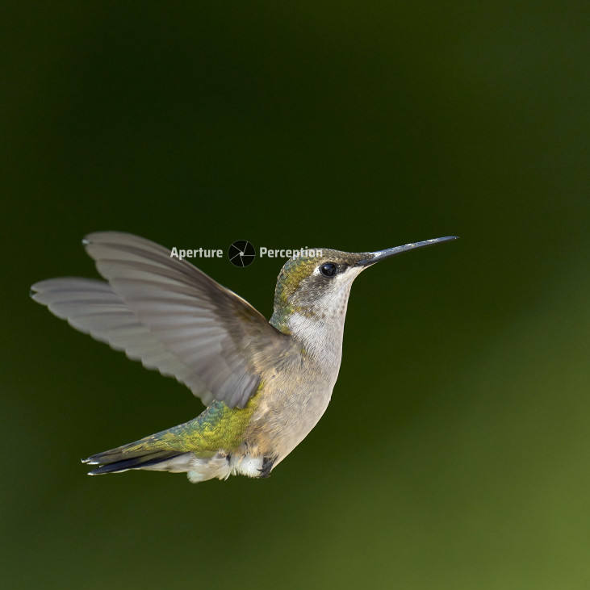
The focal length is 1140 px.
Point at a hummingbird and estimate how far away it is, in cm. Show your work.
Location: (216, 350)
Opposite edges: (35, 299), (339, 369)
Apparent size = sqrt((339 - 35)^2 + (369 - 299)^2) = 312 px
Physical size: about 5.3 cm
Depth = focal length * physical size / apparent size = 1140 * 5.3 / 312 = 19.4 cm
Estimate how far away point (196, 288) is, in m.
0.173
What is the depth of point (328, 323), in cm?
19.7
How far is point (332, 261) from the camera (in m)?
0.195
